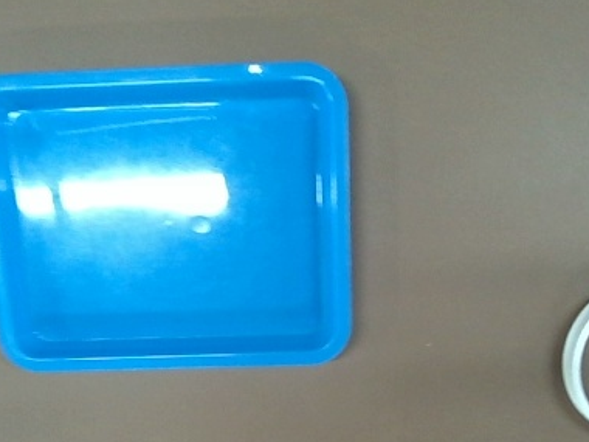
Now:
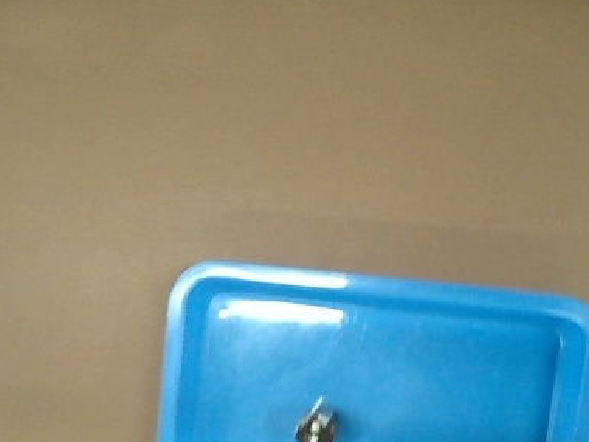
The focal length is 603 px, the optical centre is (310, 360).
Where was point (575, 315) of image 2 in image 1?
[319, 78]
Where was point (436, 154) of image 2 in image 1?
out of view
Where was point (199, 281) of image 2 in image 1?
out of view
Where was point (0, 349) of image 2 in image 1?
out of view
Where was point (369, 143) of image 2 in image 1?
out of view
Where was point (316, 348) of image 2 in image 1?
[112, 146]
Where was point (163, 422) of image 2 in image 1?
out of view
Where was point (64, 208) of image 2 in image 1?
out of view
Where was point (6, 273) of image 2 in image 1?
out of view
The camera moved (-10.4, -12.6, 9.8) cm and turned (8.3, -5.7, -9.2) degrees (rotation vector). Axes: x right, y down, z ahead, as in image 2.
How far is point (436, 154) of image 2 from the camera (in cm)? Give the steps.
Same point in image 1: out of view, so can't triangulate
Depth ≈ 46.7 cm
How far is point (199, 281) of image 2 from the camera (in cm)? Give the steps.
Same point in image 1: out of view, so can't triangulate
Depth ≈ 47.2 cm
